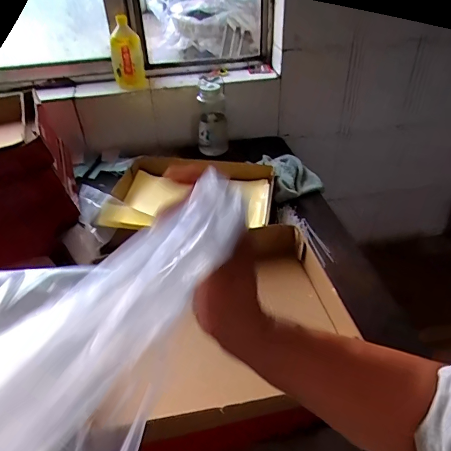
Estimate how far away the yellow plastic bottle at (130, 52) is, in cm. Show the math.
Opposite edges: (120, 14), (132, 89)
Real size ≈ 26.2 cm
Size in pixels = √((132 - 120)² + (89 - 14)²) = 76 px
Focal length ≈ 390 px
Distance = focal length · real size / size in pixels = 390 · 26.2 / 76 = 134.4 cm
